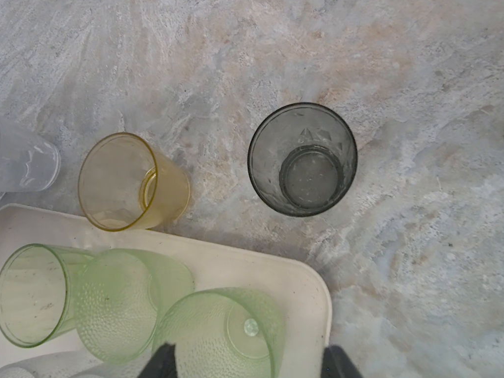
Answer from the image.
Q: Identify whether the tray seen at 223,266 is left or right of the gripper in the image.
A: Left for the tray seen at 223,266.
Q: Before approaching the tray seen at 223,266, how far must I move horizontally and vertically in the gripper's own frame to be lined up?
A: Move 0.021 m to the left and 0.120 m down.
